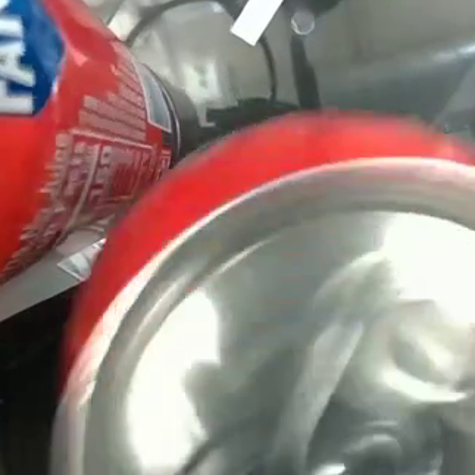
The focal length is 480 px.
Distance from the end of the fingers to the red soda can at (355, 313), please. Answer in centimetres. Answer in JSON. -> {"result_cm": 5.0}
